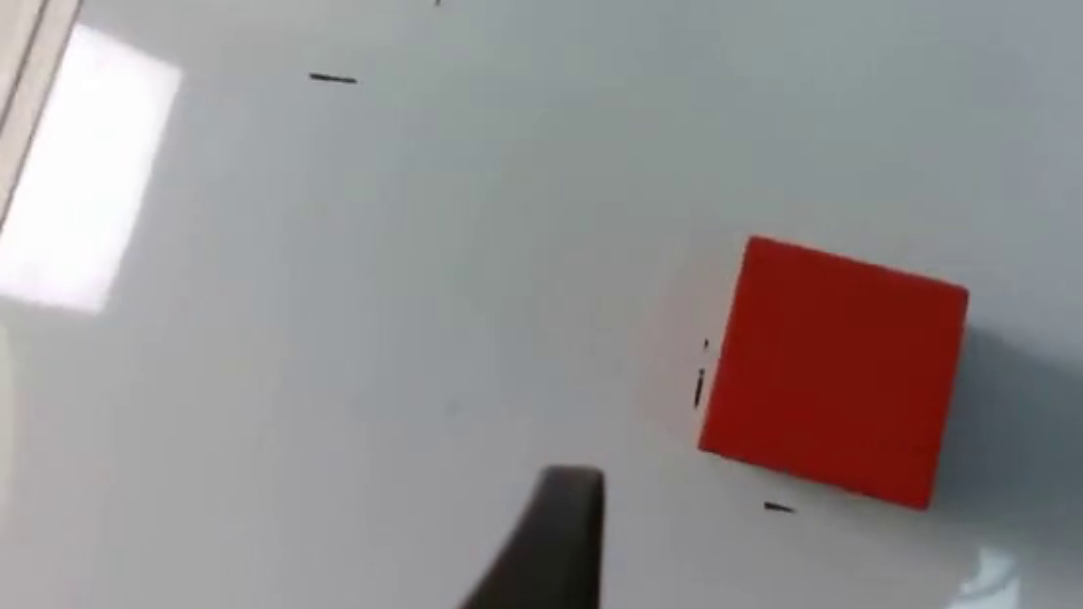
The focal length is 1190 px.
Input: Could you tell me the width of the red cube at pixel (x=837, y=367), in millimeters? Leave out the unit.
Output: 48
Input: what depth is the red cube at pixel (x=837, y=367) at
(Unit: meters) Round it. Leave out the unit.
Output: 0.26
